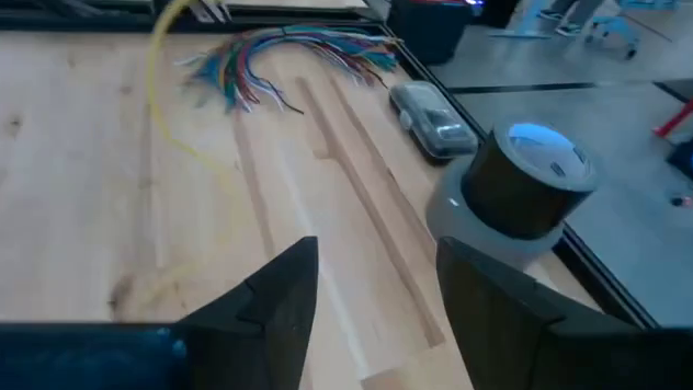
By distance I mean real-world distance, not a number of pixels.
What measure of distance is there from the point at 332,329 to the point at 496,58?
8.873ft

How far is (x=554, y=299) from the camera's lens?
0.067 meters

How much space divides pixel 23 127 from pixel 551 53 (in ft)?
10.797

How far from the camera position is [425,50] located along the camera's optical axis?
209.9 cm

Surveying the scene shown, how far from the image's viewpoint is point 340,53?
590 mm

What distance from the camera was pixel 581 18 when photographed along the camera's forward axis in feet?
10.403

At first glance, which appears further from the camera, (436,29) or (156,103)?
(436,29)

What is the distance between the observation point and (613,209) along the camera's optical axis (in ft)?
5.635

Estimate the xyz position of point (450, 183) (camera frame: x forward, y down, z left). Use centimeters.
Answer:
(36.9, -1.2, -10.7)

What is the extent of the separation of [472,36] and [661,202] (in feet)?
5.453

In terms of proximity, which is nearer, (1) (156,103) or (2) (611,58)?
(1) (156,103)

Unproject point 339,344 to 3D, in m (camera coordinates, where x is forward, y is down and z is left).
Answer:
(0.290, 0.122, 0.006)

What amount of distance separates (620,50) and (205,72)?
12.719ft

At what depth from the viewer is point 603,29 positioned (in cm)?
326.8

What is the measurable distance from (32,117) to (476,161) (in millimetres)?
474

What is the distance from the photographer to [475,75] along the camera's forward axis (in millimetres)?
2306

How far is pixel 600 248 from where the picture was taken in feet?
5.050

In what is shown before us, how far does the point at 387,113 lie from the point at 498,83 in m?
2.086

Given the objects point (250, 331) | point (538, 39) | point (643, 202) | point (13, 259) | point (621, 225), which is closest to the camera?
point (250, 331)

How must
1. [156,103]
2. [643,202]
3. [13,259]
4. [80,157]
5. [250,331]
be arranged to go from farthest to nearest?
[643,202], [156,103], [80,157], [13,259], [250,331]

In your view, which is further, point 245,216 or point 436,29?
point 436,29

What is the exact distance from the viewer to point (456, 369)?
29.3cm

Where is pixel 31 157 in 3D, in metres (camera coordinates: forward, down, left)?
(0.351, -0.038, 0.314)
